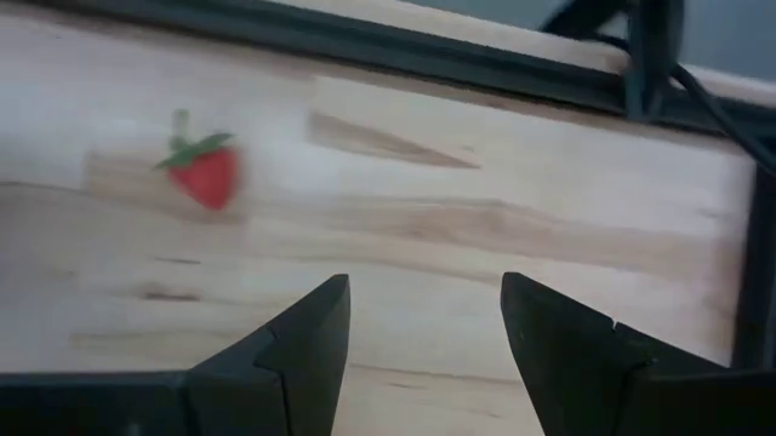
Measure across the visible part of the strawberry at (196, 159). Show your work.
Real size: about 4.5 cm
Edges: (168, 143), (236, 181)
Apparent size = sqrt((236 - 168)^2 + (181 - 143)^2) = 78 px
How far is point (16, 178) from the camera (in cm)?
20.9
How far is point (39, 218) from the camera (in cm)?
21.0
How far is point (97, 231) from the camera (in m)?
0.21
